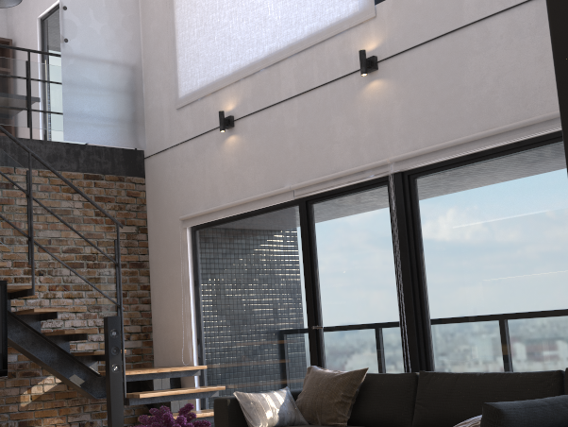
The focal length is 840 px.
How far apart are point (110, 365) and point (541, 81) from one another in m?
3.90

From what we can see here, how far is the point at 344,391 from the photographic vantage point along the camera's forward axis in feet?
17.7

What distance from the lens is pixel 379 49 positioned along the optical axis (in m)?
6.15

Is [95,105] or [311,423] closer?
[311,423]

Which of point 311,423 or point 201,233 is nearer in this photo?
point 311,423

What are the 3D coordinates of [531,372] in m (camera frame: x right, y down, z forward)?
(1.32, 0.85, 4.62)

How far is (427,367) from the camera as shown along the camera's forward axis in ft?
19.0

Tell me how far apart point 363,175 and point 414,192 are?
1.42 feet

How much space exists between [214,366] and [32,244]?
2.09 metres

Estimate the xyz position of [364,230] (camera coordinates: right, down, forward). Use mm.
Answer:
(595, 130, 6303)

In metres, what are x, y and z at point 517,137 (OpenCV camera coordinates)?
(1.41, -0.46, 5.25)

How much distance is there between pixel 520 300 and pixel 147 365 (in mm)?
4153

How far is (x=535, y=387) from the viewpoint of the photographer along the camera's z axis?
14.9 ft

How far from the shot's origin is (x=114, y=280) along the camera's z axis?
23.1 feet

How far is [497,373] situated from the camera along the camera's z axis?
4784mm

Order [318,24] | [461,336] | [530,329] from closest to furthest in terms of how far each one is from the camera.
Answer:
1. [530,329]
2. [461,336]
3. [318,24]

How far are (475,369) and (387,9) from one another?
102 inches

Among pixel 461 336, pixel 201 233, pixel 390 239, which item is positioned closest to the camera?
pixel 461 336

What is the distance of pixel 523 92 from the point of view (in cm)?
525

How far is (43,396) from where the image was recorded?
24.4ft

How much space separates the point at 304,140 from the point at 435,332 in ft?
6.20

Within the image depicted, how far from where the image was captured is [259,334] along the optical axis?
281 inches
